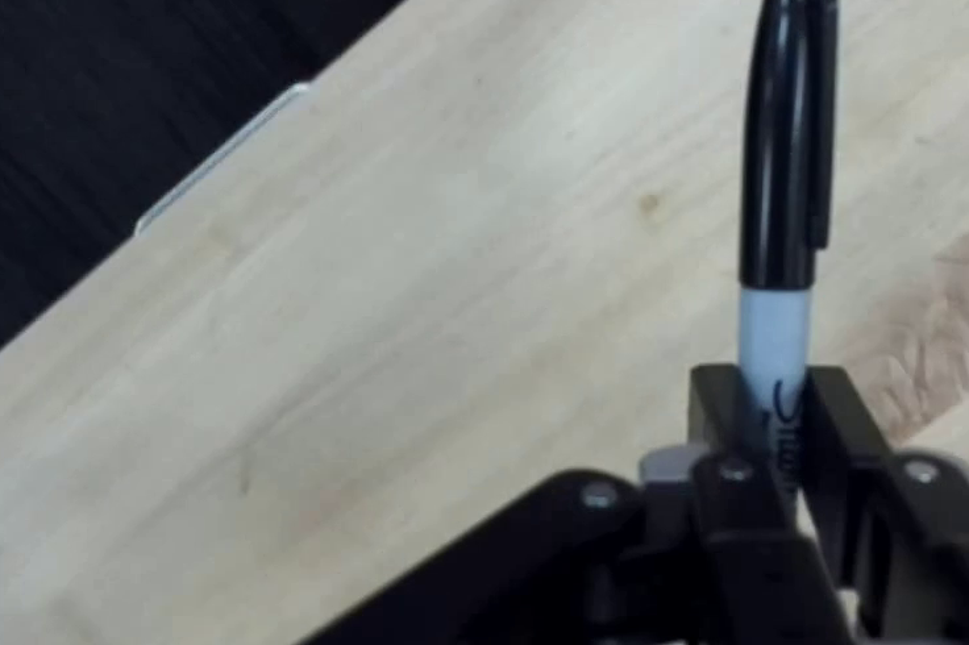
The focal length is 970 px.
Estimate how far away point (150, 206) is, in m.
1.131
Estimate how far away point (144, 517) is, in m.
0.299
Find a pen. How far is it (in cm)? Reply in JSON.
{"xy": [795, 50], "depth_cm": 14.7}
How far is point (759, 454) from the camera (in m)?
0.133
